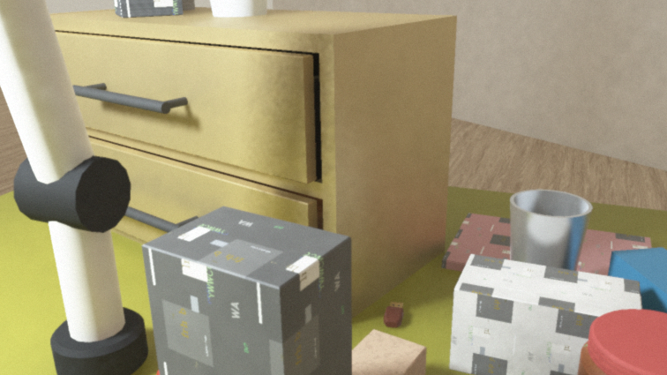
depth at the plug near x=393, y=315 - 55.1 cm
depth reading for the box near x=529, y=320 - 45.0 cm
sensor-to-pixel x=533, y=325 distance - 45.0 cm
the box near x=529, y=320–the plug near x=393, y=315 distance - 13.7 cm
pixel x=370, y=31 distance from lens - 49.6 cm
